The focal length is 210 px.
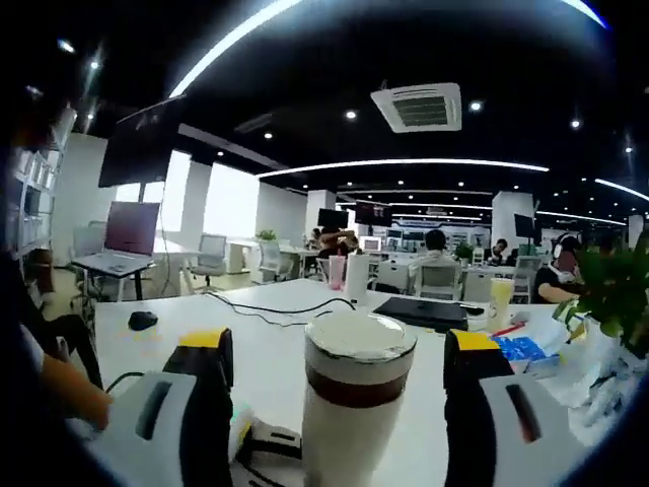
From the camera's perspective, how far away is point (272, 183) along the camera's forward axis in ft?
20.26

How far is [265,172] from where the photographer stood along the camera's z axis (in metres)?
5.47

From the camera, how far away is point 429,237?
2091 millimetres

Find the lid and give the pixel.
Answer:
[360, 337]

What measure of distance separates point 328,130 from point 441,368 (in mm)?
3677

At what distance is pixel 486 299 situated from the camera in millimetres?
2004

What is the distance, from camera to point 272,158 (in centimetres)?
462.0

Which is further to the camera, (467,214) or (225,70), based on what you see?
(467,214)

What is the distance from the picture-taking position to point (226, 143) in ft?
11.75

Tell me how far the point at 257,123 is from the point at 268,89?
1006 mm

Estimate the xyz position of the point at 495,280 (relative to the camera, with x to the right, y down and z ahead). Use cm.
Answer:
(51.8, 14.6, 54.6)

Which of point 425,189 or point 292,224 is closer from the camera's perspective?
point 425,189

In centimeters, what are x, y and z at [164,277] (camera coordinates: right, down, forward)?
(-211.3, 51.5, 196.7)

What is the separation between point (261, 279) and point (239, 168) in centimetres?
320.1

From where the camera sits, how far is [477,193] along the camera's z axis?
15.706 feet

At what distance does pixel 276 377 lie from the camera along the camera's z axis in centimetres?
32.6

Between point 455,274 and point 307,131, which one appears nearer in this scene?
point 455,274

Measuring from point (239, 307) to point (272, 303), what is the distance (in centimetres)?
13.8
